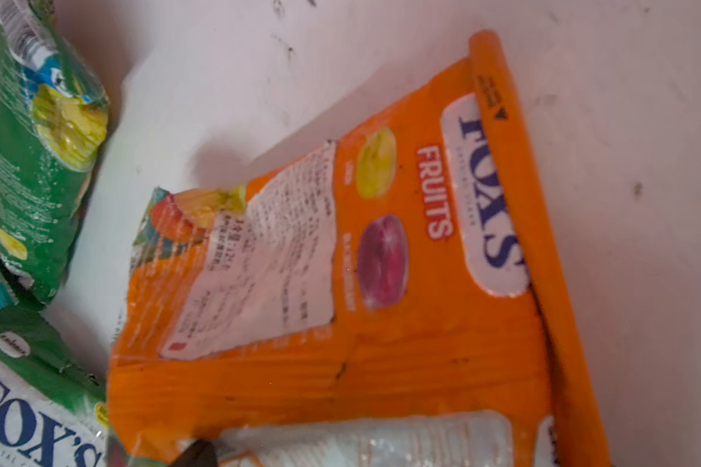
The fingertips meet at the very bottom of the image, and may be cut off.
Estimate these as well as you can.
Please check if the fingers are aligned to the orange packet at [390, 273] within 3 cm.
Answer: no
